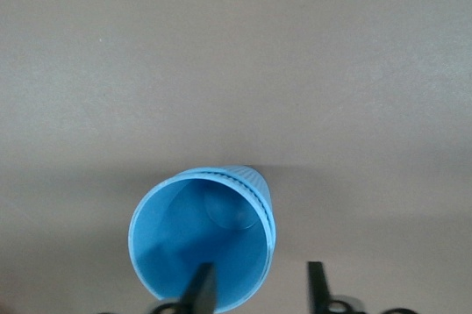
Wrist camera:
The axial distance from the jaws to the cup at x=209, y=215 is 14.4 centimetres.
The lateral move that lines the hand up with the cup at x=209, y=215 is 5.5 centimetres to the left.
